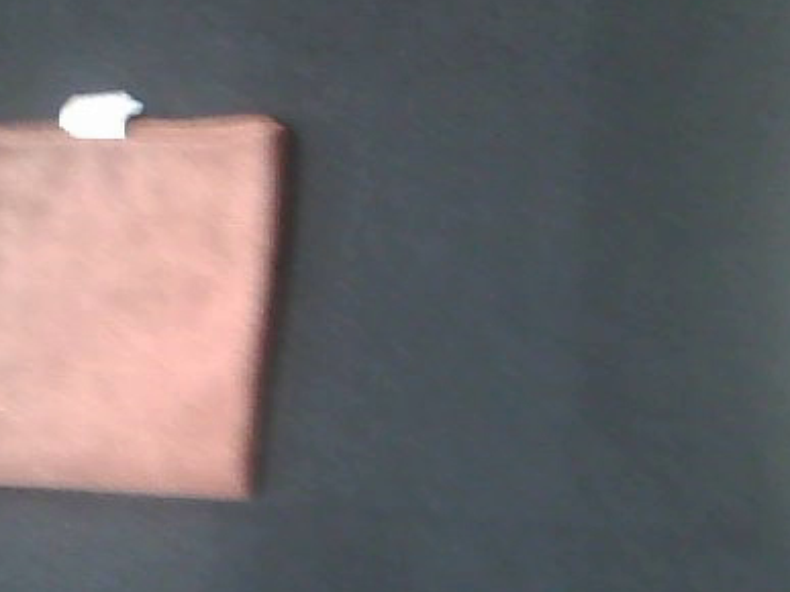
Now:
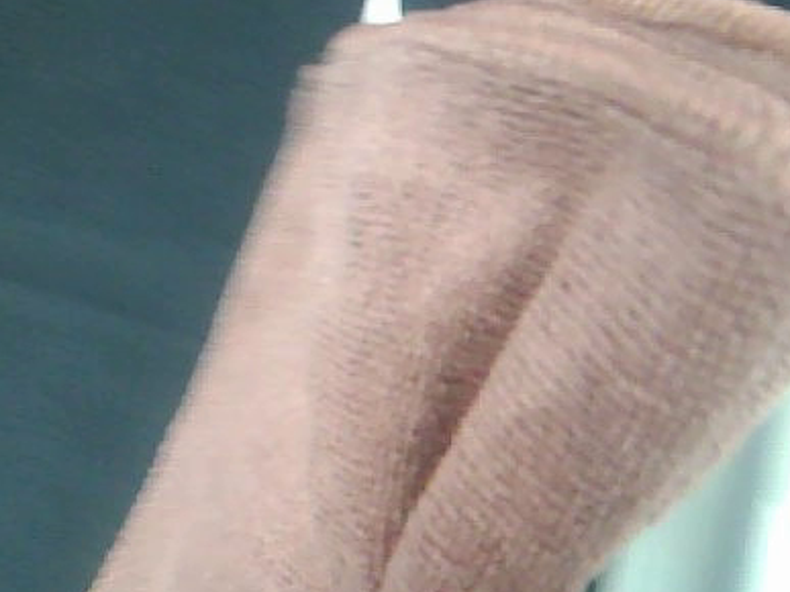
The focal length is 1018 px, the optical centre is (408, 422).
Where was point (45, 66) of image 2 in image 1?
out of view
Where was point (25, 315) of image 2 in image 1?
out of view
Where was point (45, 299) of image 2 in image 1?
out of view
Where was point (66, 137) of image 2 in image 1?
out of view
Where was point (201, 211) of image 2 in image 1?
out of view
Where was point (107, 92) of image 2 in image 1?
out of view
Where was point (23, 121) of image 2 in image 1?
out of view
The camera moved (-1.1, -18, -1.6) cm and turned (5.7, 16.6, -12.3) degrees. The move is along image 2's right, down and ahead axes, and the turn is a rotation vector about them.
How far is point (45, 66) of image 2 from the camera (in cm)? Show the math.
Match in image 1: out of view, so can't triangulate
Depth ≈ 55.2 cm
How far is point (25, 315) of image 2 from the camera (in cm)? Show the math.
Match in image 1: out of view, so can't triangulate
Depth ≈ 51.0 cm
